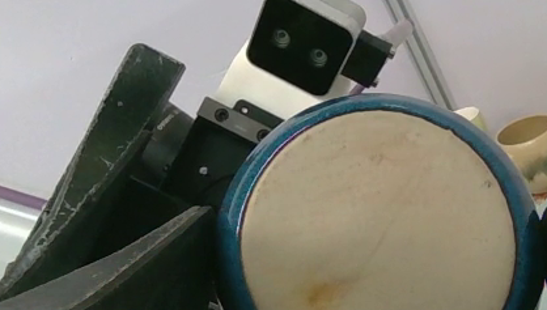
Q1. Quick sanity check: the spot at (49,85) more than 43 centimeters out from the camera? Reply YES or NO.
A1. YES.

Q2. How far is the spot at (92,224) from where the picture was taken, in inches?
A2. 8.1 inches.

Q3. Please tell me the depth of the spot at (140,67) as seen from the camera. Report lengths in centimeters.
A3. 22.8 centimeters.

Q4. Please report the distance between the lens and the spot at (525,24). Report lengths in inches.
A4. 29.0 inches.

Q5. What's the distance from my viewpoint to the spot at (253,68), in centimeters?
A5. 25.9 centimeters.

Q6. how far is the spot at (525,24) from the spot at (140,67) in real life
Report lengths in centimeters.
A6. 66.3 centimeters.

